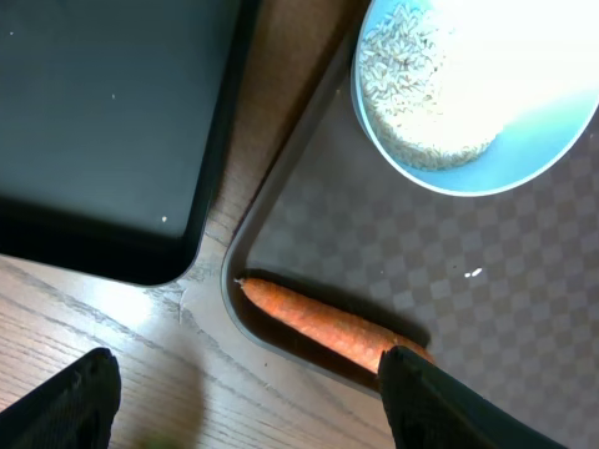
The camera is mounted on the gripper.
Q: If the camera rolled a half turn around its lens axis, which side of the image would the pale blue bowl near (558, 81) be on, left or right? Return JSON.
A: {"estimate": "left"}
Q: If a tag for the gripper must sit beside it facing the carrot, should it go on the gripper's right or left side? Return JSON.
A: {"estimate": "right"}
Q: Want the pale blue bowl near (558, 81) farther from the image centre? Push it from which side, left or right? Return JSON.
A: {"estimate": "left"}
